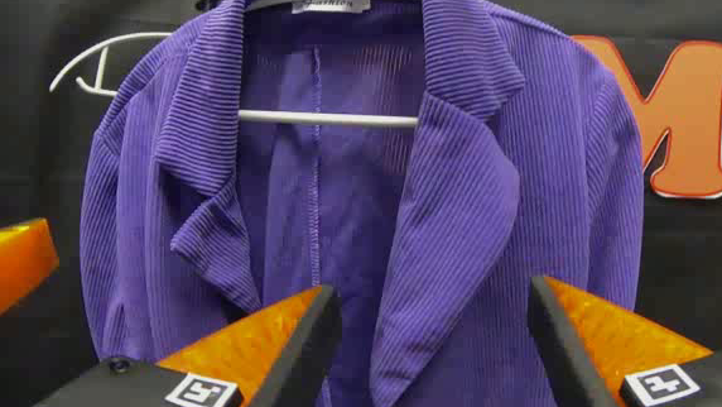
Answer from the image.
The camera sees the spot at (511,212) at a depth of 23.3cm.
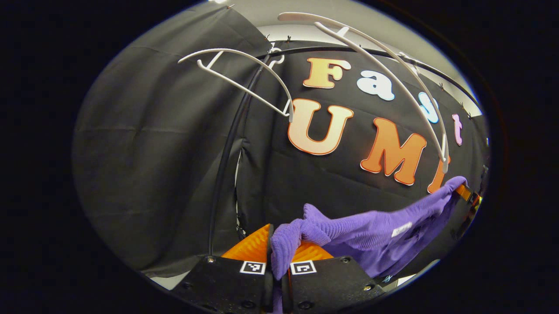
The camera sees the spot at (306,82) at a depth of 65.6cm.
